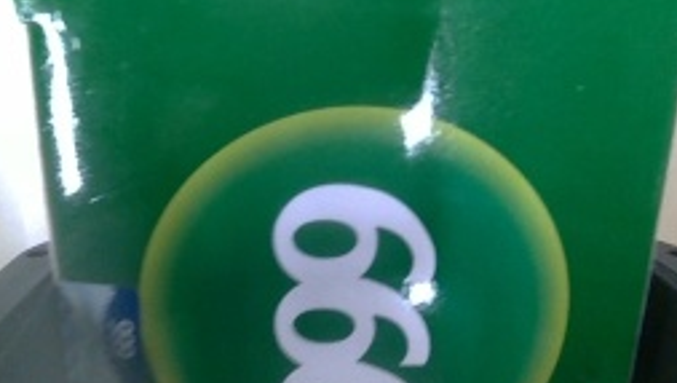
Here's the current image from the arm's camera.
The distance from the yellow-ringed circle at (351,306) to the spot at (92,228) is 33 millimeters.
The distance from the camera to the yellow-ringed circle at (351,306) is 70 millimeters.
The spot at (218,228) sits 67 millimeters from the camera.
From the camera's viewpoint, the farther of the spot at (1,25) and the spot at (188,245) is the spot at (1,25).
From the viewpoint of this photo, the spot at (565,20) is 63 millimeters away.
